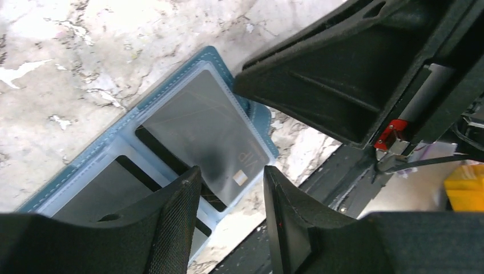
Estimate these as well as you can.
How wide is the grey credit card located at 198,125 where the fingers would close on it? approximately 4.9 cm
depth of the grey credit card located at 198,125 approximately 14.7 cm
